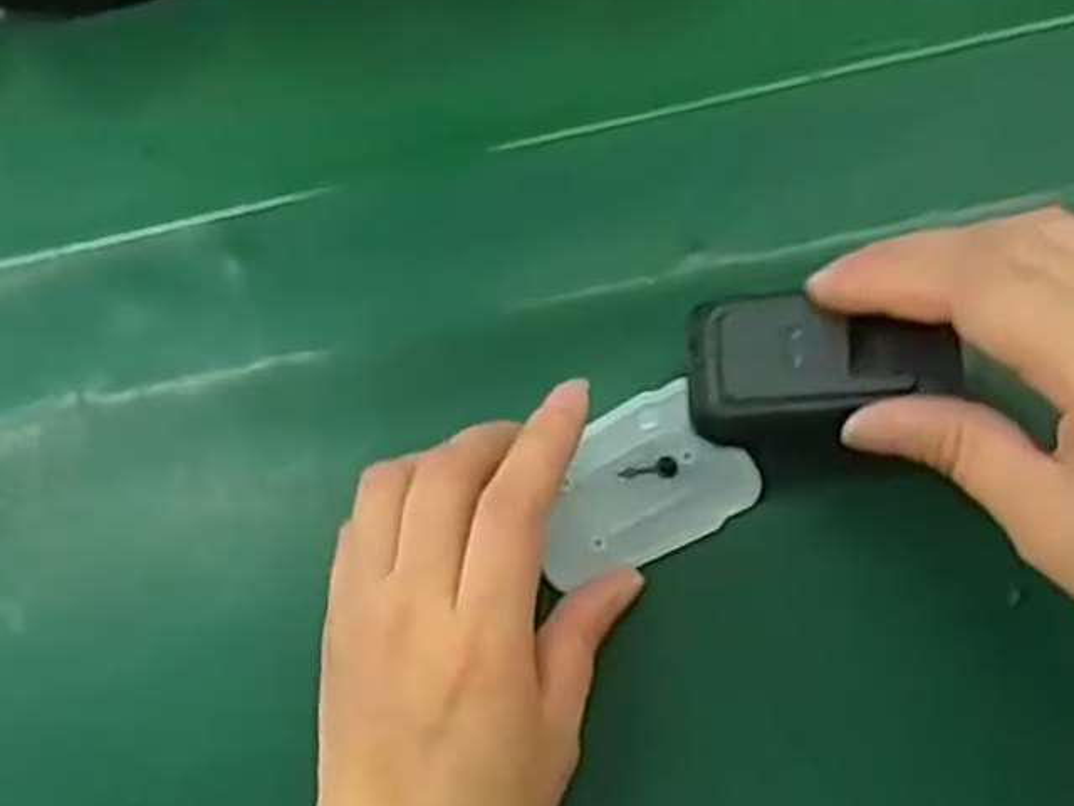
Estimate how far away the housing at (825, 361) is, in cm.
30.2
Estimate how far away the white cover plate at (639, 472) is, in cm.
34.6
